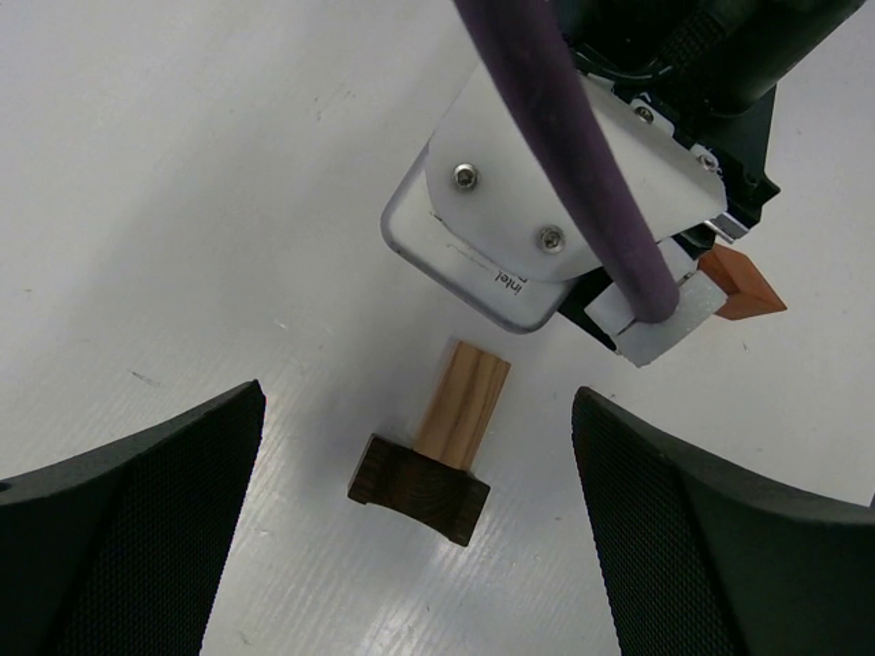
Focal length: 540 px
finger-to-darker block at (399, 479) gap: 4.8 in
